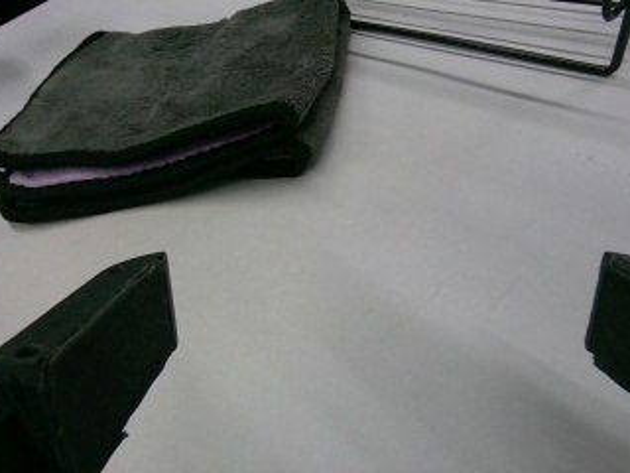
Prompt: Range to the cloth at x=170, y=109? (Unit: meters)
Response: about 0.230 metres

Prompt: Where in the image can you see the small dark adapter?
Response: not visible

